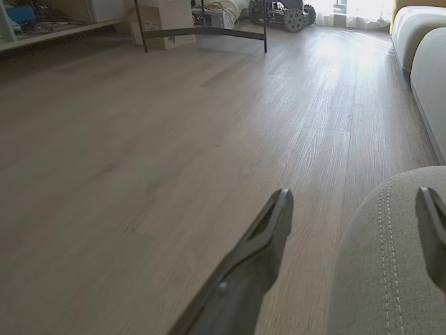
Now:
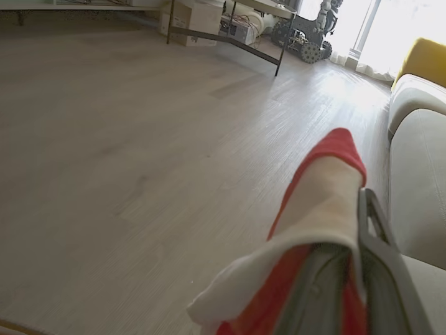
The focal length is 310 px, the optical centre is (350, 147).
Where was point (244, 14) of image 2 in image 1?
[215, 1]
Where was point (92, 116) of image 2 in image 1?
[83, 140]
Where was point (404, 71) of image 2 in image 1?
[399, 5]
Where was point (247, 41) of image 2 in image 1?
[226, 27]
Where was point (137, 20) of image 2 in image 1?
[109, 39]
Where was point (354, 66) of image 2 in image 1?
[343, 23]
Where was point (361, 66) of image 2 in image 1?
[350, 20]
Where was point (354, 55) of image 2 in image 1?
[340, 11]
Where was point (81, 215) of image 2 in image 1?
[92, 244]
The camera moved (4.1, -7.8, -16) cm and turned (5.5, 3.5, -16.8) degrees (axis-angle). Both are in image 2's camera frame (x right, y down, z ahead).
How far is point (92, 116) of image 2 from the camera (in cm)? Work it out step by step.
Match in image 1: (83, 140)
Lens distortion: small
With the camera's turn undone = (83, 140) rotated by (-5.5, -3.5, 16.8) degrees = (61, 86)
Disparity in x = 61 − 92 = -31 px
Pixels from centre = 61 − 350 = -289 px
Depth = (focal length × move right − pixels from centre × move ahead) ÷ disparity = (310 × 4.1 − (-289) × (-16)) ÷ (-31) = (1271 − 4624) ÷ (-31) = -3353 ÷ (-31) = 108.2 cm
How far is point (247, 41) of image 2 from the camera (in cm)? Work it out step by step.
Match in image 1: (226, 27)
Lens distortion: small
With the camera's turn undone = (226, 27) rotated by (-5.5, -3.5, 16.8) degrees = (244, 25)
Disparity in y = 25 − 41 = -16 px
Pixels from centre = 25 − 147 = -122 px
Depth = (focal length × move down − pixels from centre × move ahead) ÷ disparity = (310 × (-7.8) − (-122) × (-16)) ÷ (-16) = (-2418 − 1952) ÷ (-16) = -4370 ÷ (-16) = 273.1 cm
